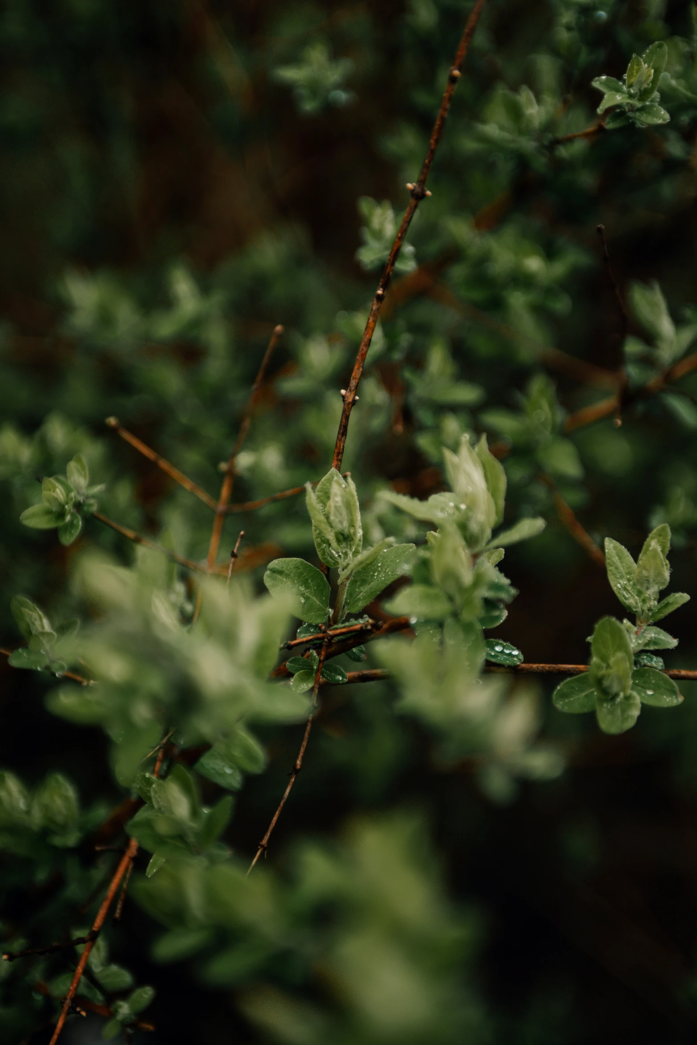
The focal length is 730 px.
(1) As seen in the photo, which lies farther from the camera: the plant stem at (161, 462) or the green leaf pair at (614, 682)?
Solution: plant stem
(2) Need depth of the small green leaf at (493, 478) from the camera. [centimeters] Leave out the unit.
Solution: 19.8
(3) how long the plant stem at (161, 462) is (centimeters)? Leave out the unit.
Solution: 5.3
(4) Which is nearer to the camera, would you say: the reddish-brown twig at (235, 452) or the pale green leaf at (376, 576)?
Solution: pale green leaf
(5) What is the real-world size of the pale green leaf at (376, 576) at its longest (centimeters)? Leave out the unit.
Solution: 2.7
